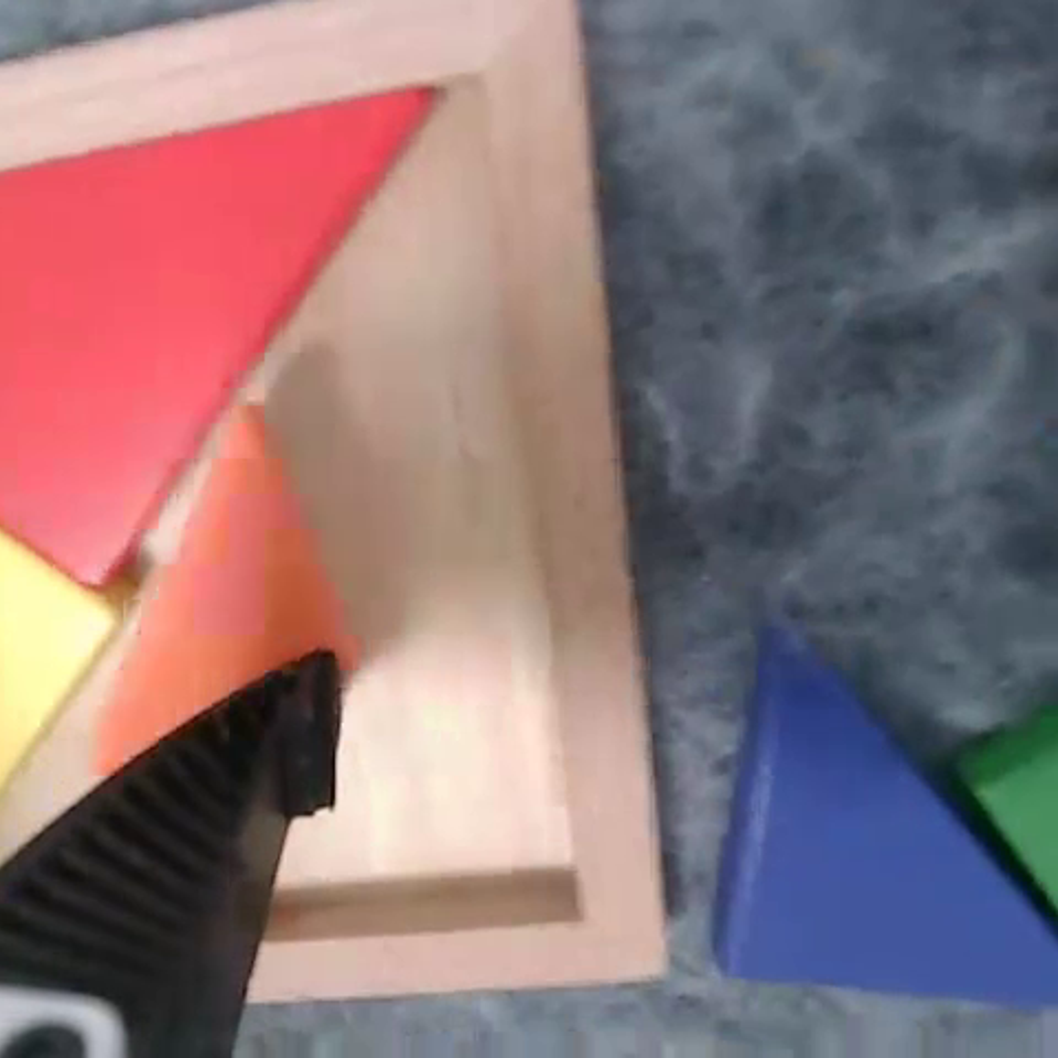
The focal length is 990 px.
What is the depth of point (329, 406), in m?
0.117
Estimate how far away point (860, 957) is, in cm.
12.6
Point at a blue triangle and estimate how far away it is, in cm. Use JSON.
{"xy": [858, 882], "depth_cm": 12.2}
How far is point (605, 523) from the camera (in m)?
0.114
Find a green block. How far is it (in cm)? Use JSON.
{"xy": [1019, 772], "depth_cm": 11.5}
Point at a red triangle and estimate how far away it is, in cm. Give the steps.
Position in the image: (40, 331)
Endpoints: (41, 164), (123, 561)
Span in the image = √((123 - 41)² + (561 - 164)²) = 405 px
Physical span ≈ 4.6 cm
Depth = focal length · physical span / span in the image = 990 · 4.6 / 405 = 11.2 cm
